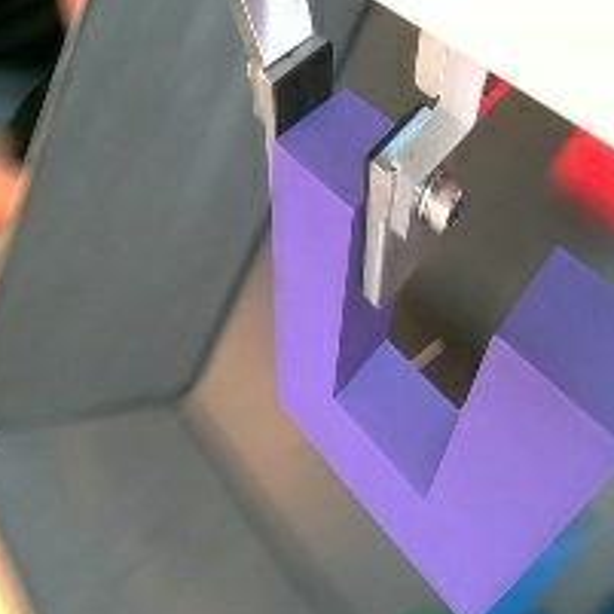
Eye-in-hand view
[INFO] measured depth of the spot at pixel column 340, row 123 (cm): 14
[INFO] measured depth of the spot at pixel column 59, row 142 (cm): 45
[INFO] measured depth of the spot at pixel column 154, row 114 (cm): 46
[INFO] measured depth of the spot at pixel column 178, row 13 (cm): 44
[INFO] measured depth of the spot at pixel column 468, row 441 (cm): 13
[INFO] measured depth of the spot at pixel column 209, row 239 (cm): 50
